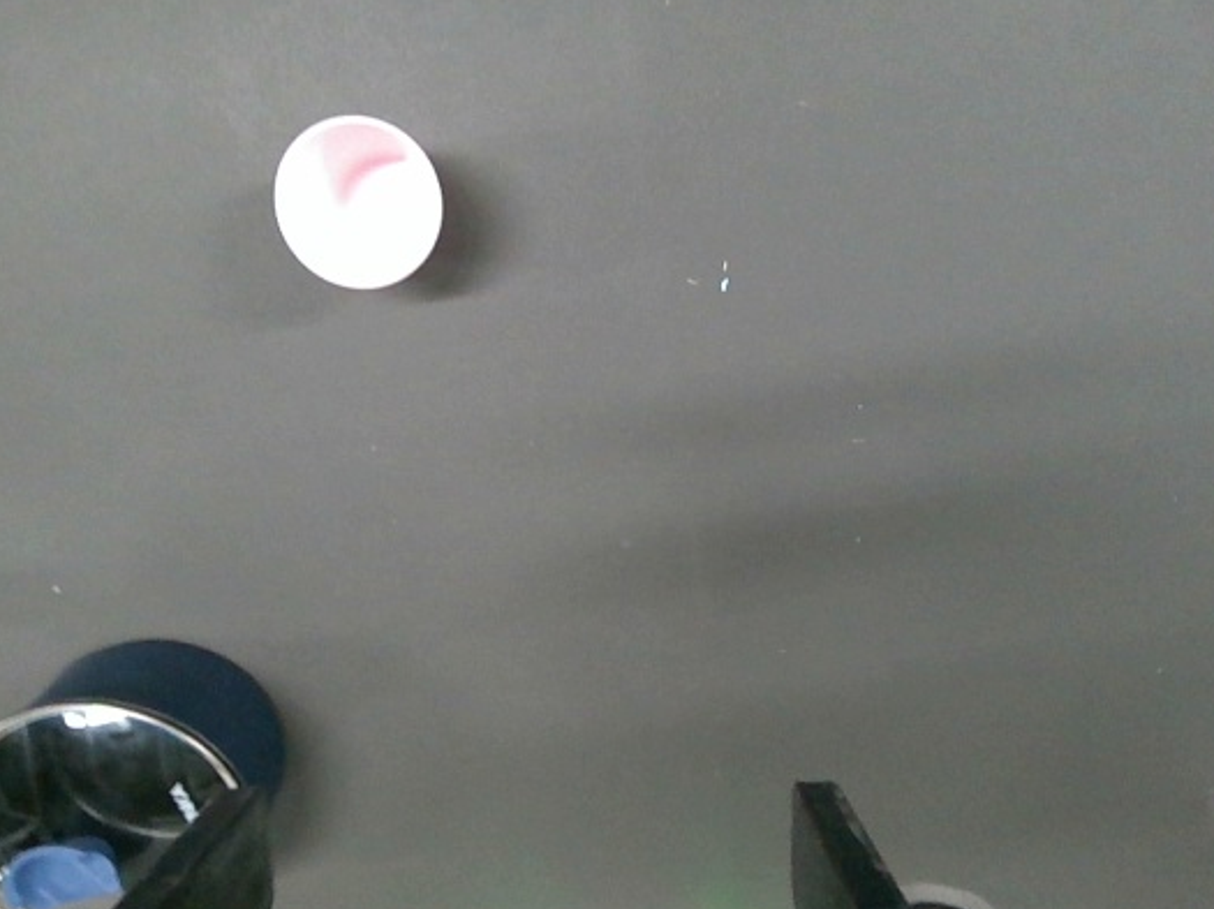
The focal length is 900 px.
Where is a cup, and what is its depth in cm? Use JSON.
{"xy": [359, 202], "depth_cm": 48.8}
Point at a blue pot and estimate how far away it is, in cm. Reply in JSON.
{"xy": [158, 741], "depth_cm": 50.0}
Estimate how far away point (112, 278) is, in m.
0.498
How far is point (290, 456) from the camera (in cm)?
53.6
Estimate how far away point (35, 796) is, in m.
0.518
